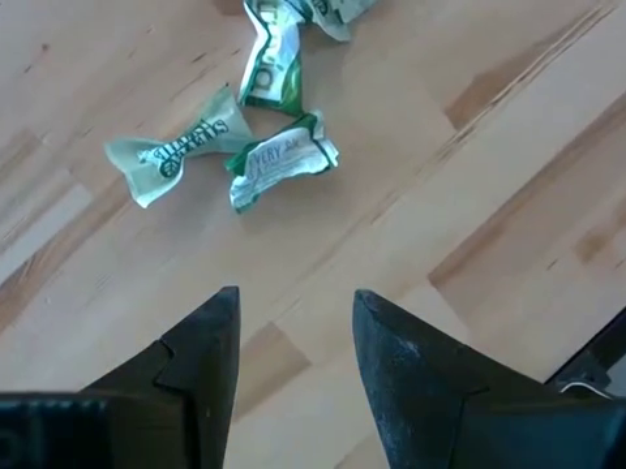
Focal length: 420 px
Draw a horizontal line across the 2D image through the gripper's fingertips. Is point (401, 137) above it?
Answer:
Yes.
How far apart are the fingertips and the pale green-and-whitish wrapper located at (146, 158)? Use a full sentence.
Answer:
The pale green-and-whitish wrapper located at (146, 158) sits 99 millimeters from the gripper's fingertips.
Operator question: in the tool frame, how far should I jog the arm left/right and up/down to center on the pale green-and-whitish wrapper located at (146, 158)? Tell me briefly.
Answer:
Go 58 millimeters to the left and 28 millimeters up.
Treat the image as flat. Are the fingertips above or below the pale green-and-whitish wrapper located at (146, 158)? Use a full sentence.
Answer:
In the image, the fingertips are below the pale green-and-whitish wrapper located at (146, 158).
